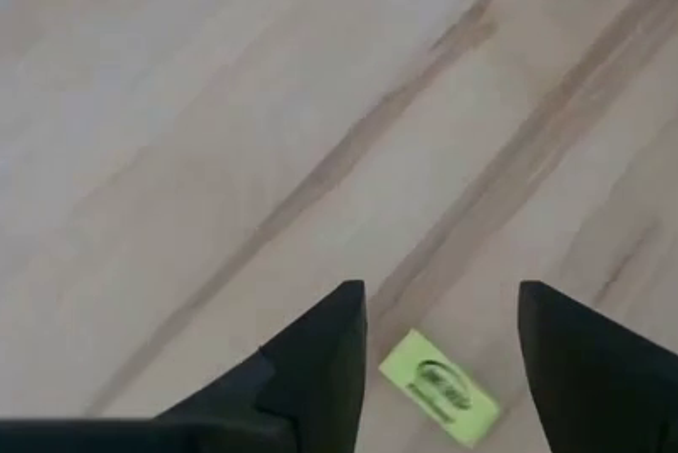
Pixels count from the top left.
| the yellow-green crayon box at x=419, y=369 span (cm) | 4.7 |
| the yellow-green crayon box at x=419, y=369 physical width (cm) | 2.0 |
